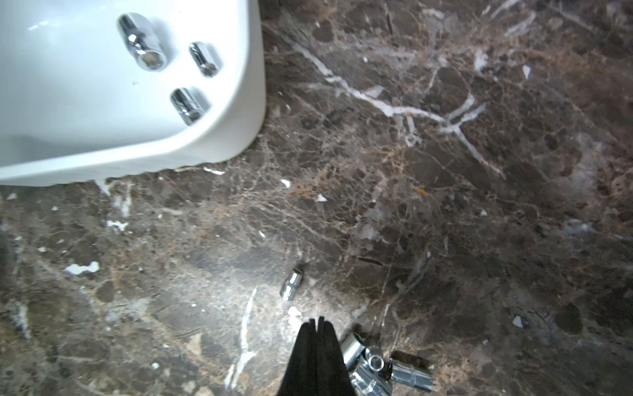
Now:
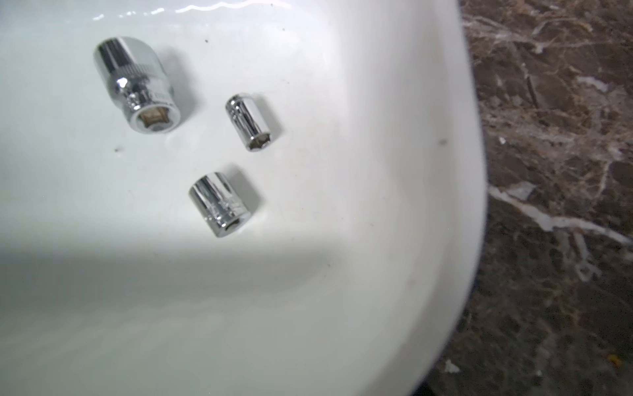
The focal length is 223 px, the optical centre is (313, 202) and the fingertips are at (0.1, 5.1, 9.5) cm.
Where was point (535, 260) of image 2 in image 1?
[379, 135]
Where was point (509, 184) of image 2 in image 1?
[367, 88]
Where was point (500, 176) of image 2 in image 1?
[361, 83]
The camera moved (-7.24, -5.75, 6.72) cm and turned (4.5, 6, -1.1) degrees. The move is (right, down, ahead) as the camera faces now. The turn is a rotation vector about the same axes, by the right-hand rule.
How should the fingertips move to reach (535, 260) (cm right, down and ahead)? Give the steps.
In image 1: (379, 135)
Lens distortion: small
Without the rotation = (379, 135) rotated by (-4.5, -6, 1.1) degrees = (354, 156)
Parallax in x = 354 - 535 = -181 px
Pixels from centre = 354 - 313 = 41 px
Depth = (focal length · move right - pixels from centre · move ahead) / parallax = (223 · (-7.24) - 41 · 6.72) / (-181) = (-1614.52 - 275.52) / (-181) = -1890.04 / (-181) = 10.4 cm
Right of the camera ≈ 10.4 cm
Down from the camera ≈ 2.5 cm
Offset = (right, down, depth) - fingertips = (10.4, 2.5, 10.4) - (0.1, 5.1, 9.5) = (10.3, -2.6, 0.9) cm
Between the fingers? no
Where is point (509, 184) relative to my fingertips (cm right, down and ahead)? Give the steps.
In image 1: (367, 88)
Lens distortion: small
Without the rotation = (367, 88) rotated by (-4.5, -6, 1.1) degrees = (343, 112)
Parallax in x = 343 - 509 = -166 px
Pixels from centre = 343 - 313 = 30 px
Depth = (focal length · move right - pixels from centre · move ahead) / parallax = (223 · (-7.24) - 30 · 6.72) / (-166) = (-1614.52 - 201.6) / (-166) = -1816.12 / (-166) = 10.9 cm
Right of the camera = (x - centre x) · depth / focal length = (509 - 313) · 10.9 / 223 = 9.6 cm
Down from the camera = (y - centre y) · depth / focal length = (184 - 202) · 10.9 / 223 = -0.9 cm
Offset = (right, down, depth) - fingertips = (9.6, -0.9, 10.9) - (0.1, 5.1, 9.5) = (9.5, -6.0, 1.4) cm
Between the fingers? no
